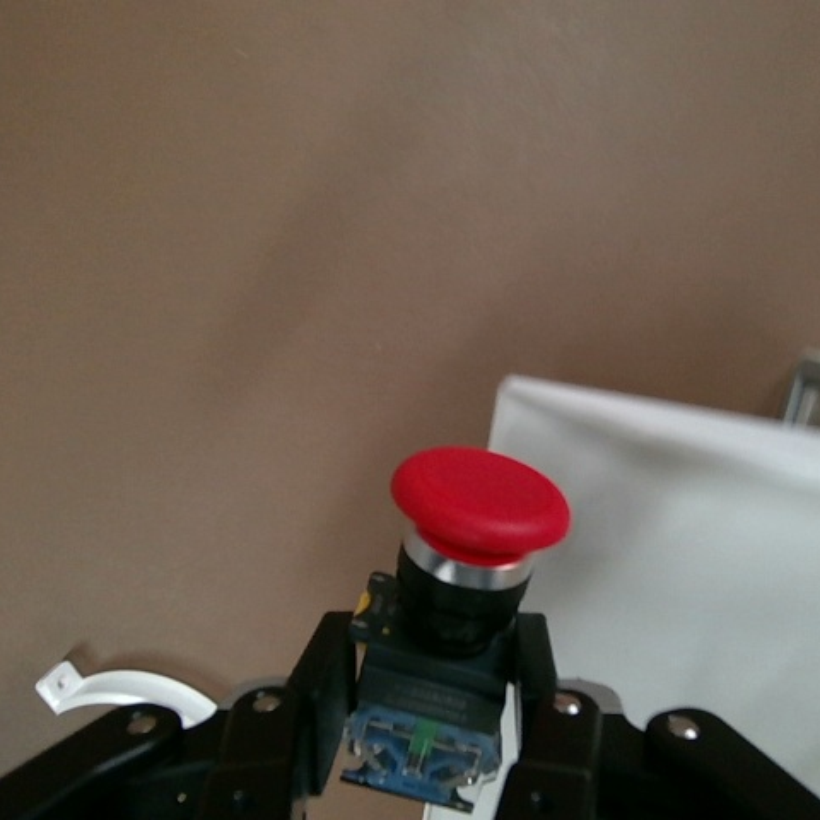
required jaw opening for the red-capped button at (479, 504) (cm):
3.9
